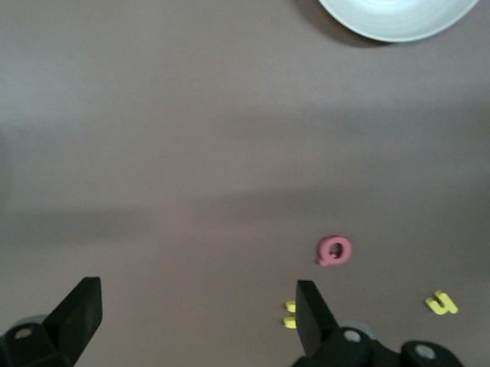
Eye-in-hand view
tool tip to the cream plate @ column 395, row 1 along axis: 17.4 centimeters
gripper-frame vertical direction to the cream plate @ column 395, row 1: up
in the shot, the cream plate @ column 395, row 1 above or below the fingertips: above
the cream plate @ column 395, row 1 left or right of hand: right
